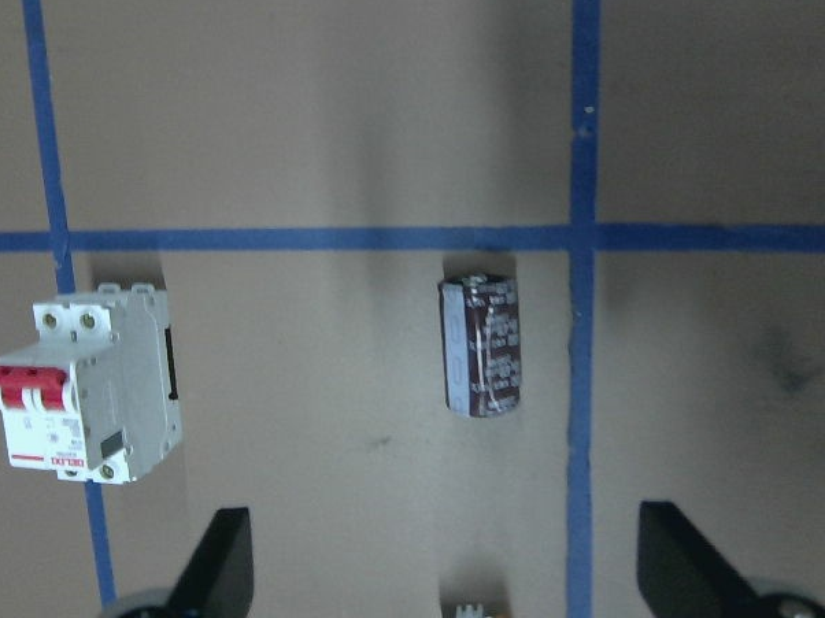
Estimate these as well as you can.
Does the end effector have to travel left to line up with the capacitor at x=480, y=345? No.
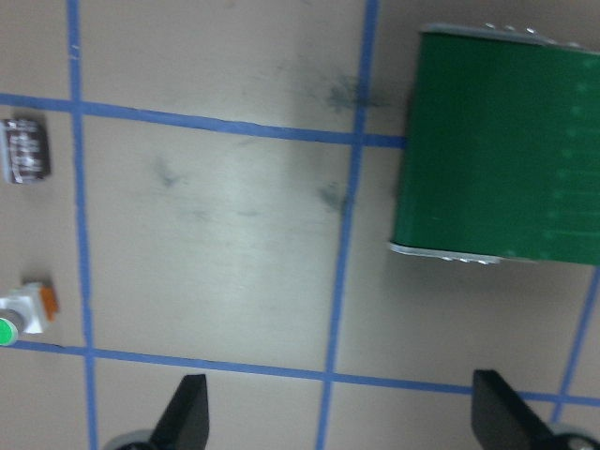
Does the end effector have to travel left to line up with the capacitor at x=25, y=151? Yes.
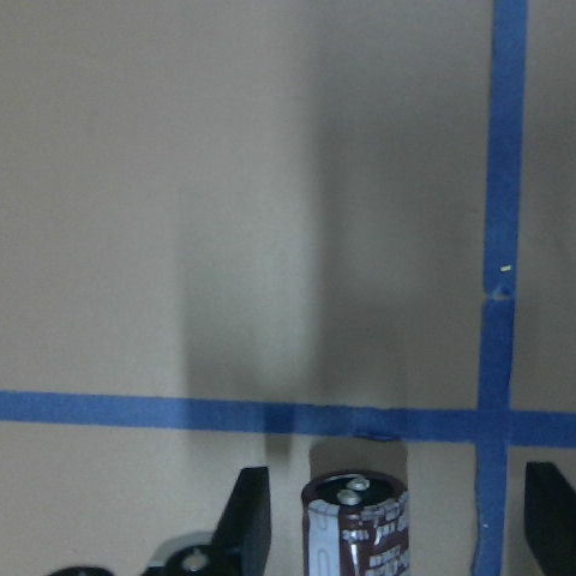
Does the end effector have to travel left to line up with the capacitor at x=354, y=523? Yes.
